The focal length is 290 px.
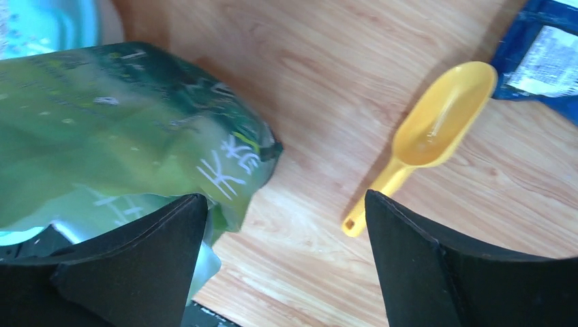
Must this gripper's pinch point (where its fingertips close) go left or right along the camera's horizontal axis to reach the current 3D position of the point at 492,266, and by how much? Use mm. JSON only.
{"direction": "right", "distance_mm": 46}

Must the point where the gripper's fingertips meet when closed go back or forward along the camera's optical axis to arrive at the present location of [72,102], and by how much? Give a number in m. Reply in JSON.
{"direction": "forward", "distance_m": 0.027}

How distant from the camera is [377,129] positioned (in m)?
0.35

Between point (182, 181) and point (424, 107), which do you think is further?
point (424, 107)

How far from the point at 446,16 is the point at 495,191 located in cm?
21.3

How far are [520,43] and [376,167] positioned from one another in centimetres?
18.2

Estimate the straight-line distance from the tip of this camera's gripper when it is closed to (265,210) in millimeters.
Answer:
240

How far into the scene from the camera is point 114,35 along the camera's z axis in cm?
29.8

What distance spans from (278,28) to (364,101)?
0.13 metres

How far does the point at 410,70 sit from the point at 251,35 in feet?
0.61

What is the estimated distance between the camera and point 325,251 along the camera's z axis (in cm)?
39.0

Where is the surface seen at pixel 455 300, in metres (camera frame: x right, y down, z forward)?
(0.040, 0.033, 0.069)

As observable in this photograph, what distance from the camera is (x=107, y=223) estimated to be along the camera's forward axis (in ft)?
0.54

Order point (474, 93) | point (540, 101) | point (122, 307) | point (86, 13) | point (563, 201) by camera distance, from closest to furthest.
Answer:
point (122, 307) < point (86, 13) < point (474, 93) < point (540, 101) < point (563, 201)

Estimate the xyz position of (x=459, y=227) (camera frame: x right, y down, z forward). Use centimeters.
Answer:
(21.9, 8.4, 36.7)

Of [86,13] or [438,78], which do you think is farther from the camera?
[438,78]

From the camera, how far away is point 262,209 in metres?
0.38

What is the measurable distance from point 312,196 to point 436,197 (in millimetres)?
153

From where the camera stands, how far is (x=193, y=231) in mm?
128

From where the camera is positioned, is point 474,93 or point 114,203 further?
point 474,93

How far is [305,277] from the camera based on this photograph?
0.40 meters

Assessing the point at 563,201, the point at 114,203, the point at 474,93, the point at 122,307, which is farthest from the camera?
the point at 563,201

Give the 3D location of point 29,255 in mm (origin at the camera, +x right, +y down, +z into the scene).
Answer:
(-381, 139, 431)

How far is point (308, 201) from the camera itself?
37.6 centimetres

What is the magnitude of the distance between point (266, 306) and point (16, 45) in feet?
1.35

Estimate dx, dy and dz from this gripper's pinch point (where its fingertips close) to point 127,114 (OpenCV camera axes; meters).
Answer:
(-0.097, -0.049, 0.038)

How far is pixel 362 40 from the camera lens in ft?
1.06
